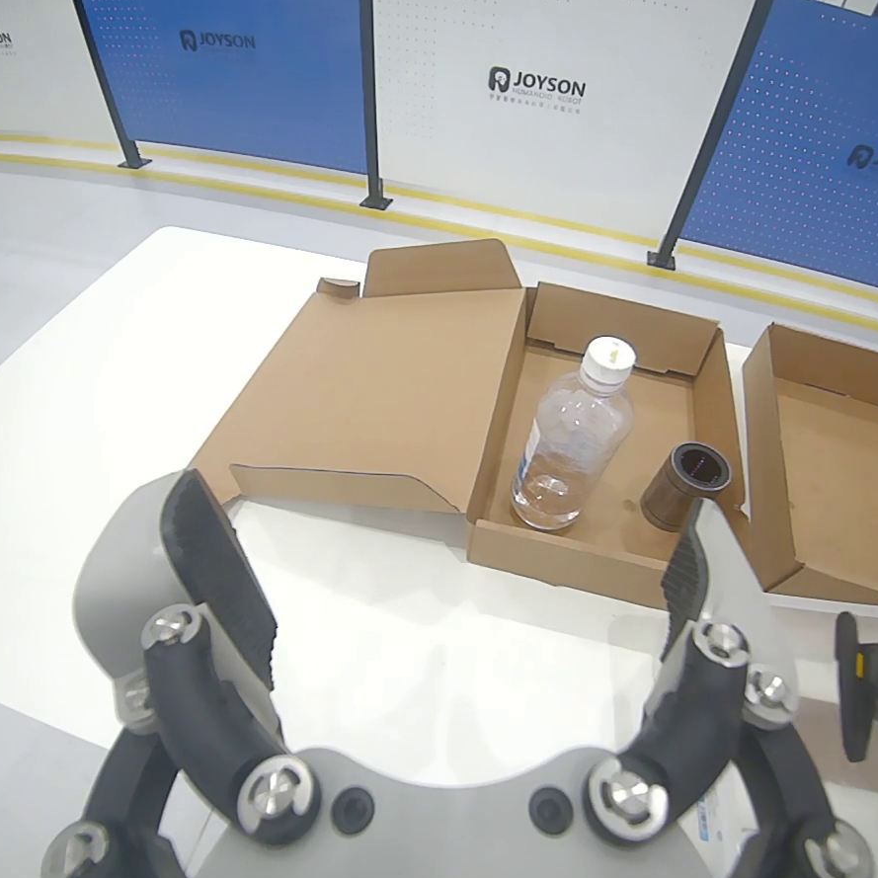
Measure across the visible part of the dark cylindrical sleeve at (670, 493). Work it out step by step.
Actual size ≈ 8.2 cm
Edge pixels: (645, 517), (717, 452)
Size in pixels = √((717 − 645)² + (517 − 452)²) = 97 px
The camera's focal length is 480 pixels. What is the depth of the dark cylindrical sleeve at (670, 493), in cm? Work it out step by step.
Distance from the camera = focal length × actual size ÷ size in pixels = 480 × 8.2 ÷ 97 = 40.6 cm
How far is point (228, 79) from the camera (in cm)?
212.8
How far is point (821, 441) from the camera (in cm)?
50.6
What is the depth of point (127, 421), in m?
0.468
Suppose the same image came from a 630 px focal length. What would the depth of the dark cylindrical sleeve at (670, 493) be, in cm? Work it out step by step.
Distance from the camera = focal length × actual size ÷ size in pixels = 630 × 8.2 ÷ 97 = 53.3 cm
